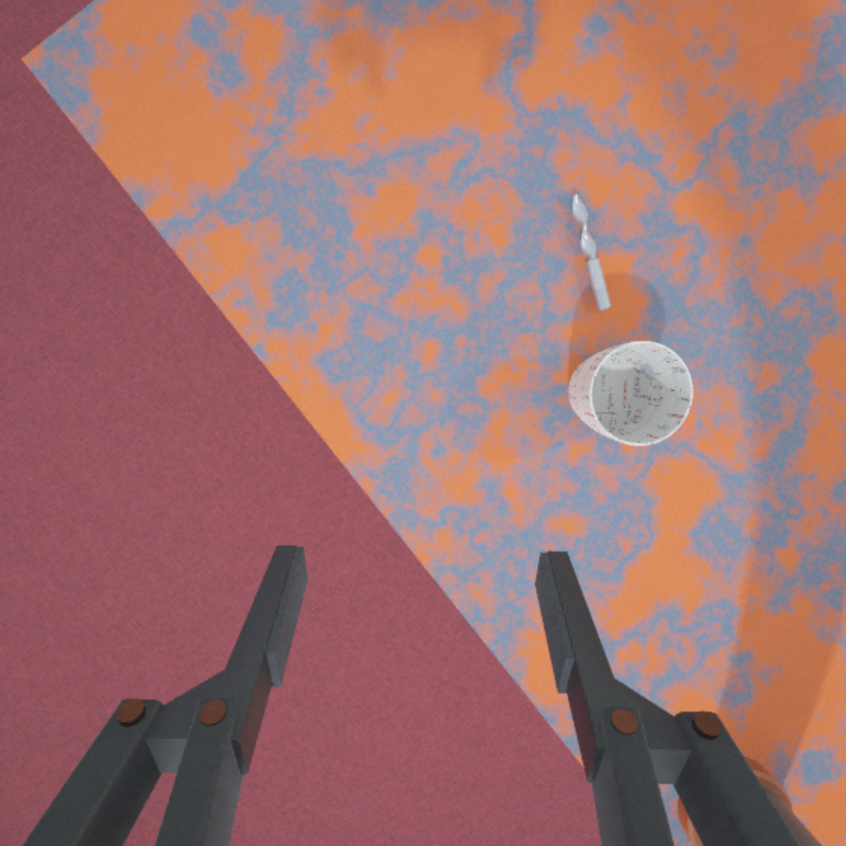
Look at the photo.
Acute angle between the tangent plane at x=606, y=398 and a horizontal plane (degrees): 0 degrees
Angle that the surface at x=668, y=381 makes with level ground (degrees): 86 degrees
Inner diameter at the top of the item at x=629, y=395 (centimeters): 6.8 centimetres
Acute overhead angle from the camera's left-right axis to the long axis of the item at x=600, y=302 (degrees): 74 degrees
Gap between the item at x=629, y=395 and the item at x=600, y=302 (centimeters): 3.2 centimetres
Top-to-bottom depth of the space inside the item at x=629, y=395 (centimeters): 6.4 centimetres
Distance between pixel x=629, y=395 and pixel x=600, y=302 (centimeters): 7.6 centimetres
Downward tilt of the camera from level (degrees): 85 degrees
